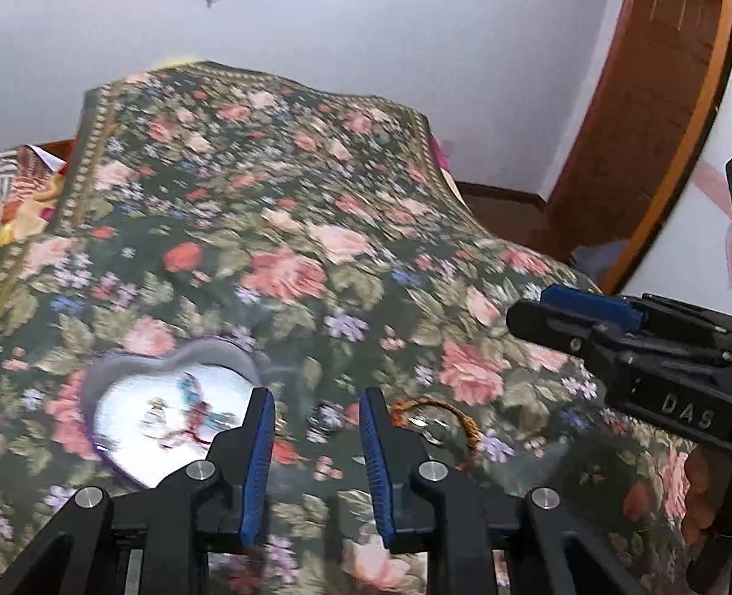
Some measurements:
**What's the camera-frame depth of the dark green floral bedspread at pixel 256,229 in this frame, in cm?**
The depth is 28.9 centimetres.

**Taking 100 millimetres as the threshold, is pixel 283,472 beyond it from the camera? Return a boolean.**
true

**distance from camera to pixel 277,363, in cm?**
Depth: 22.9 centimetres.

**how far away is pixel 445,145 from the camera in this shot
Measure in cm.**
Close to 174.9 centimetres.

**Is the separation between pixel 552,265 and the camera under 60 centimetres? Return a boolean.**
true

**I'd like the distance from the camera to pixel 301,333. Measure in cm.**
Its depth is about 23.8 centimetres.

